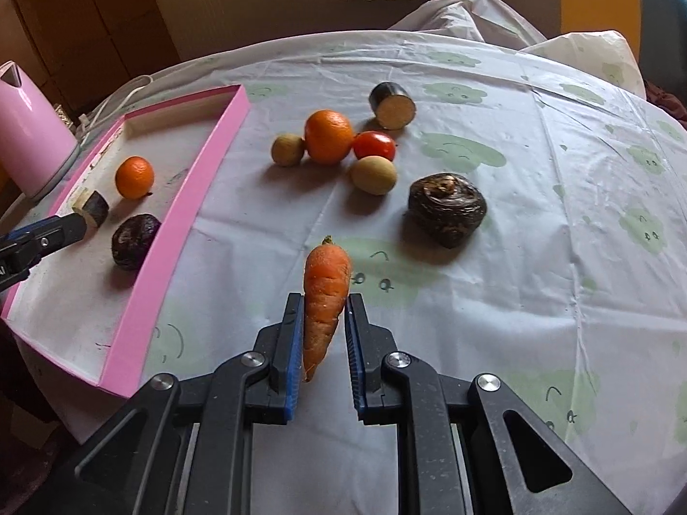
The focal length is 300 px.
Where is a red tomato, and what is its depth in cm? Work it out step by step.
Location: (374, 145)
Opposite edges: (352, 144), (395, 147)
Size in the image = √((395 − 352)² + (147 − 144)²) = 43 px
True size ≈ 3.0 cm
Distance from the camera = focal length × true size ÷ size in the image = 300 × 3.0 ÷ 43 = 20.9 cm
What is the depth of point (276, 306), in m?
0.156
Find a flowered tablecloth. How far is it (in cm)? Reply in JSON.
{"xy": [543, 273], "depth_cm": 13.5}
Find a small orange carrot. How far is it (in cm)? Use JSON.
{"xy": [325, 290], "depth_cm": 11.7}
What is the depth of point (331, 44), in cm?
37.5
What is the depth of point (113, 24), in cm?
95.3
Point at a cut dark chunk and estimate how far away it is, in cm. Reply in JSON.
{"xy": [392, 106], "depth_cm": 22.1}
